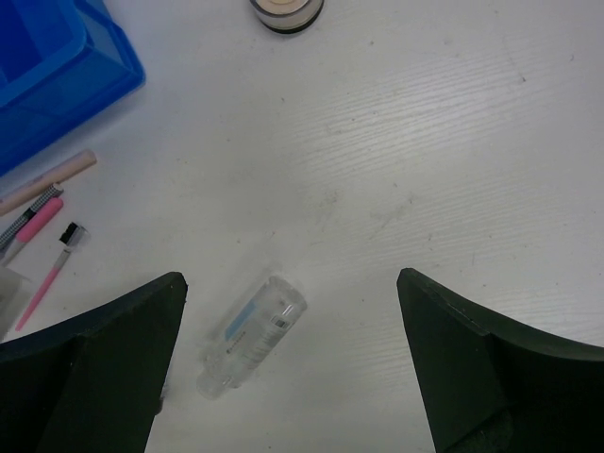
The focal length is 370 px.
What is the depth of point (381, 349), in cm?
32.2
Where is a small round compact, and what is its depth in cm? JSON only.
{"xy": [284, 16], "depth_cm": 29.5}
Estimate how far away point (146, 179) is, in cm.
34.7
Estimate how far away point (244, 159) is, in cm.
33.1
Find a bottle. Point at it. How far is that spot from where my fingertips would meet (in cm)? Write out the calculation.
Where the fingertips would meet: at (290, 277), depth ≈ 14.9 cm
Bottle: at (248, 339), depth ≈ 30.0 cm
Ahead = object depth − fingertip depth = 30.0 − 14.9 = 15.1 cm
Right of the fingertips ≈ -3.9 cm
Down from the fingertips ≈ 6.9 cm
Straight-line distance = √(ahead² + right² + down²) = √(15.1² + (-3.9)² + 6.9²) = 17.1 cm
